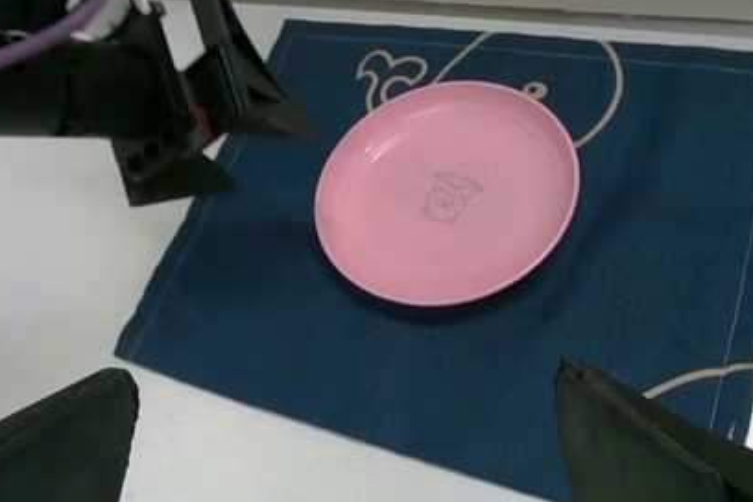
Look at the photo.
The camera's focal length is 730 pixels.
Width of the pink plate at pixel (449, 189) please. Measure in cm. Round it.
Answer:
20 centimetres
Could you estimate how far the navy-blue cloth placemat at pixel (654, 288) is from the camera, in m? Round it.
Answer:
0.48 metres
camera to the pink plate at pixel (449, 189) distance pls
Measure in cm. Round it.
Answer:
57 centimetres
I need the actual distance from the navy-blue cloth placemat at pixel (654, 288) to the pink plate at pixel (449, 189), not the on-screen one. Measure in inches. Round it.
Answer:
7 inches
